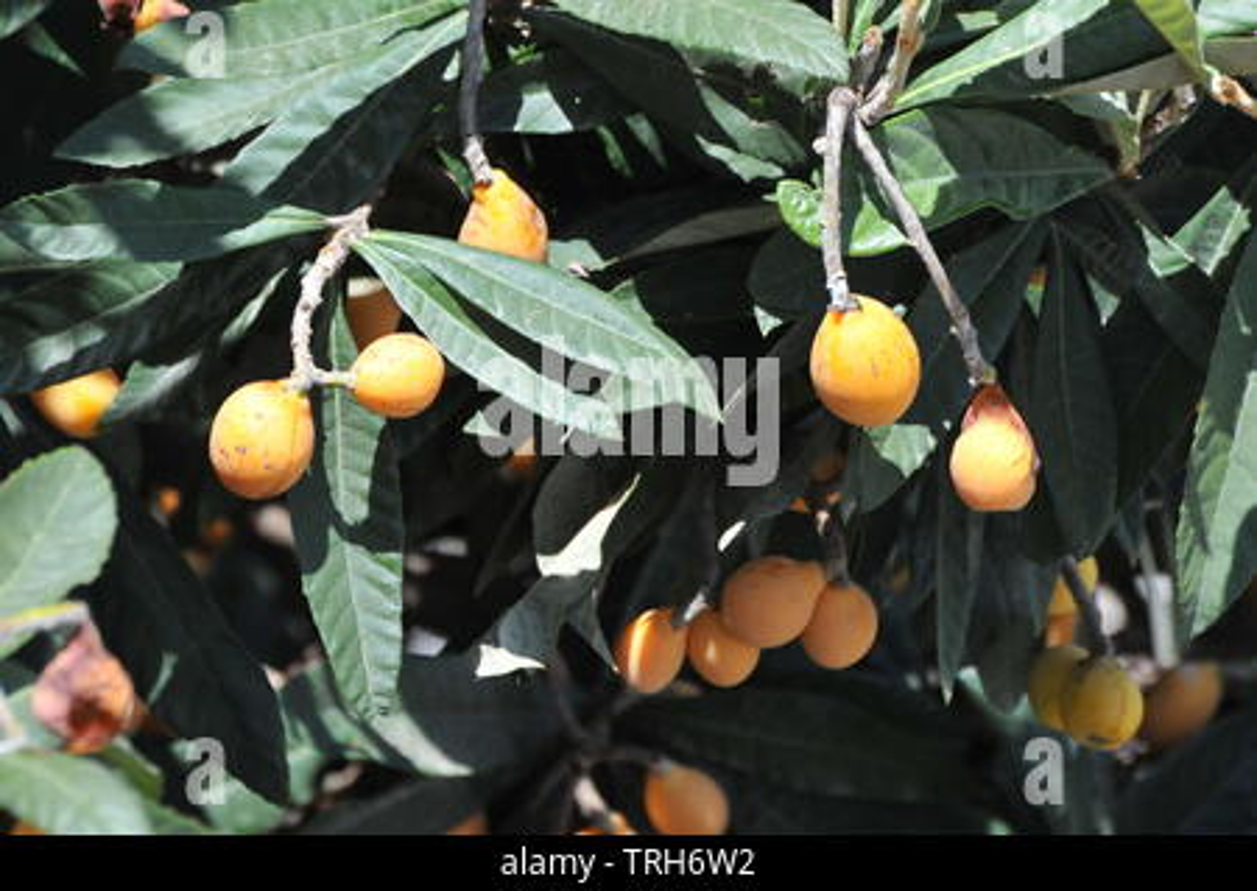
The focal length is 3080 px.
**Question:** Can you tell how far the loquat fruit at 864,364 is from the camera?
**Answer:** 95.2 centimeters

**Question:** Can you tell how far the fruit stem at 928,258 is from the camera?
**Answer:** 96.0 centimeters

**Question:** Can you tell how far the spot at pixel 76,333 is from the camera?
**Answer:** 103.9 centimeters

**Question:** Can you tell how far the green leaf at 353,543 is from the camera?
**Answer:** 105.1 centimeters

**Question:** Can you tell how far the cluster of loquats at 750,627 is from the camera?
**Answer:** 109.7 centimeters

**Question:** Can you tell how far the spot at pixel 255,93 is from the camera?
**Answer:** 104.2 centimeters

